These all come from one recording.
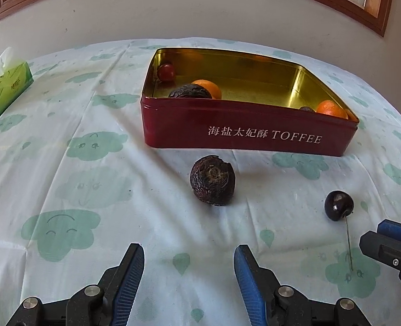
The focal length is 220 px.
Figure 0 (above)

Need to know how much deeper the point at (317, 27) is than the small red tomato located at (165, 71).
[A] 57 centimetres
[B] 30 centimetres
[B] 30 centimetres

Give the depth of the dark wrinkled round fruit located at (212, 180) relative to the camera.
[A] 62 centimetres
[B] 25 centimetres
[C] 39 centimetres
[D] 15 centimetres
[D] 15 centimetres

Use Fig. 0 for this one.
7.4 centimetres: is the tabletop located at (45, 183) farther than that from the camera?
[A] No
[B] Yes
[B] Yes

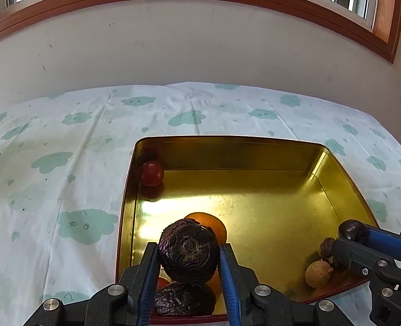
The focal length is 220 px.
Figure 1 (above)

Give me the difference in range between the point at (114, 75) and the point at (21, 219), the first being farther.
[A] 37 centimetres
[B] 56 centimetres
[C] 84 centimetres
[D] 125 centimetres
[A] 37 centimetres

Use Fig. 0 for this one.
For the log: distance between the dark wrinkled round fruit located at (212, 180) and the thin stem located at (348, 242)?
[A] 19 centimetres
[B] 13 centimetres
[B] 13 centimetres

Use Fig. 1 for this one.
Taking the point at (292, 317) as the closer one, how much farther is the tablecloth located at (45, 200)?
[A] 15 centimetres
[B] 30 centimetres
[A] 15 centimetres

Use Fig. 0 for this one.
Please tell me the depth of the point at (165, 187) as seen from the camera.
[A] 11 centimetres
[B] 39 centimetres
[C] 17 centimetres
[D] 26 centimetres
[C] 17 centimetres

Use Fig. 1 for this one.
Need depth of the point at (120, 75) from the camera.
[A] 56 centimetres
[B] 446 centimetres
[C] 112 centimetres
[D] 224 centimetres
[A] 56 centimetres

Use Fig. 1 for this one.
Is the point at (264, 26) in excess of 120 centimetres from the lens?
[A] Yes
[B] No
[B] No

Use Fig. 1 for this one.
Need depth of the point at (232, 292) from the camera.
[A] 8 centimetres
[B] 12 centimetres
[A] 8 centimetres

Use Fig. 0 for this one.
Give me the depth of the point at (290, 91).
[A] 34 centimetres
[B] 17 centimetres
[A] 34 centimetres

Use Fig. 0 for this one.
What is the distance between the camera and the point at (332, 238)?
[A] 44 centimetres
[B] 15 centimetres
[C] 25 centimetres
[B] 15 centimetres

